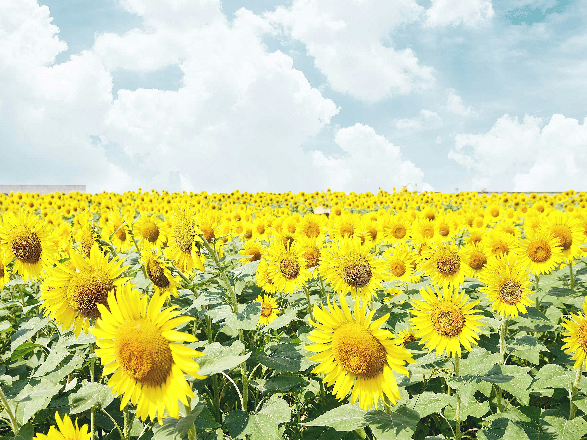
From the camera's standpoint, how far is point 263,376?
3556 millimetres

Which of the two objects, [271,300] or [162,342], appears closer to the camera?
[162,342]

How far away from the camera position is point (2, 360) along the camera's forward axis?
10.7 feet

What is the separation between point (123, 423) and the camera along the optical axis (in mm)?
2606

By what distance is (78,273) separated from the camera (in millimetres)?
2061

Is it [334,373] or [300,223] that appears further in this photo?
[300,223]

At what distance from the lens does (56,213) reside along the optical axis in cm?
874

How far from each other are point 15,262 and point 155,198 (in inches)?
451

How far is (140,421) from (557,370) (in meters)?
2.89

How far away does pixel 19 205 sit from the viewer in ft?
42.2

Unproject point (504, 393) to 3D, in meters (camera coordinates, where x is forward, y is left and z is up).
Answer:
(3.52, -1.92, -1.59)

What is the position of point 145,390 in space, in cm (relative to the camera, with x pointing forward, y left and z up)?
(155, 62, -71)

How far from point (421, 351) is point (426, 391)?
0.86 meters

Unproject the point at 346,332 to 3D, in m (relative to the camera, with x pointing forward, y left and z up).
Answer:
(1.87, -0.26, -0.55)

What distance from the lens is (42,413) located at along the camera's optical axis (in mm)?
2606

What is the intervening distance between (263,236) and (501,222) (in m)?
3.86

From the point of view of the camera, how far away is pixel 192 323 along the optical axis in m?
3.68

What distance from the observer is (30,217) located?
3.35 metres

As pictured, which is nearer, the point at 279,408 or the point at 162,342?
the point at 162,342

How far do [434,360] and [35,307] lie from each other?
13.3 feet

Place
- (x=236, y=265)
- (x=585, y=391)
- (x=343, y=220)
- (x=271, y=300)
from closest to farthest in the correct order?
(x=585, y=391), (x=271, y=300), (x=343, y=220), (x=236, y=265)

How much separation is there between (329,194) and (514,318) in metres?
14.5

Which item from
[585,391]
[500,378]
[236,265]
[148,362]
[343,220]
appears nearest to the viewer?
[148,362]
